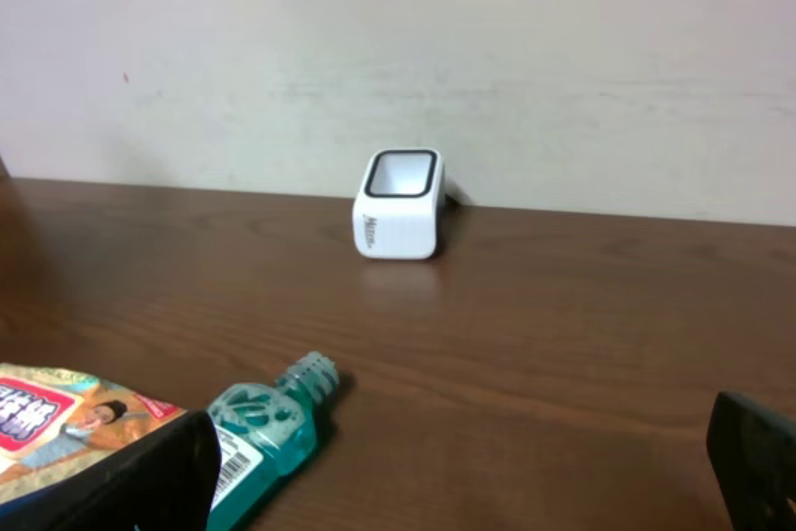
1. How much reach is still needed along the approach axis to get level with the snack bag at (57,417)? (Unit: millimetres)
156
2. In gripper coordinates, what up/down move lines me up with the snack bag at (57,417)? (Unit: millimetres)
down: 135
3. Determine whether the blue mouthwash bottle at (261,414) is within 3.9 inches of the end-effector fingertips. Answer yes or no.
no
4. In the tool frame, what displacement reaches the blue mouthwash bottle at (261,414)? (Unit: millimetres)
left: 112, down: 124 and forward: 149
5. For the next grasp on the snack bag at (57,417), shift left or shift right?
left
